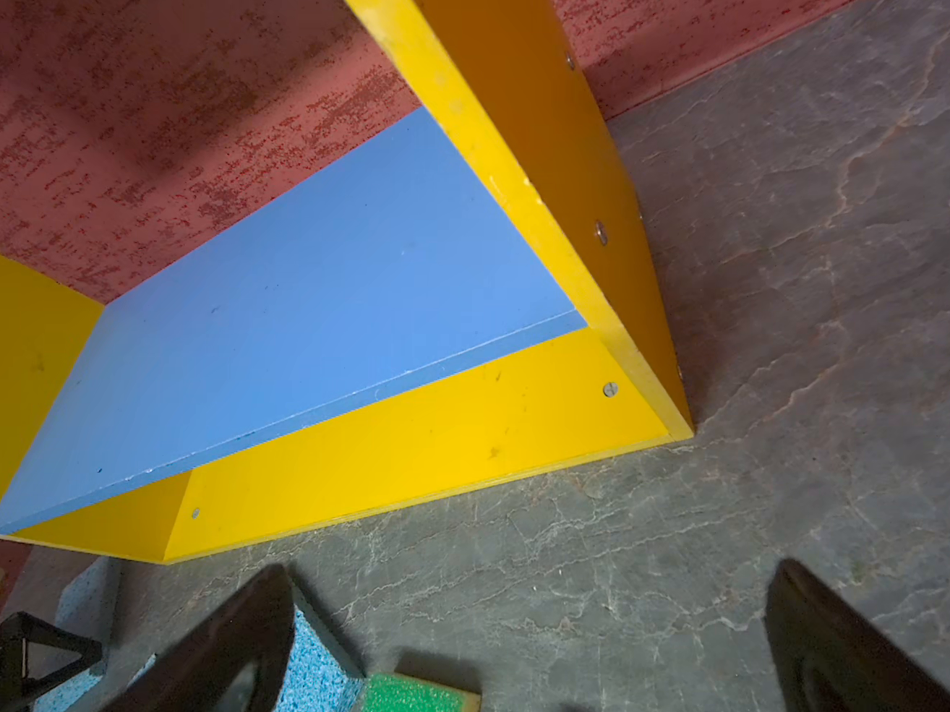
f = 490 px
Specify the displacement of the fingertips to the light blue sponge at (320, 691), resolved along the gripper's left-right, up-down and forward-back axes.
A) left 12.4 centimeters, down 24.9 centimeters, forward 11.5 centimeters
B) right 12.4 centimeters, down 24.9 centimeters, forward 11.5 centimeters
C) right 12.4 centimeters, up 24.9 centimeters, forward 11.5 centimeters
D) left 12.4 centimeters, up 24.9 centimeters, forward 11.5 centimeters
A)
Would the hand remain short of the blue board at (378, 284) following a 10 centimeters forward move along its axis?
A) No
B) Yes
B)
to reach the blue board do the jaws go right?
A) No
B) Yes
A)
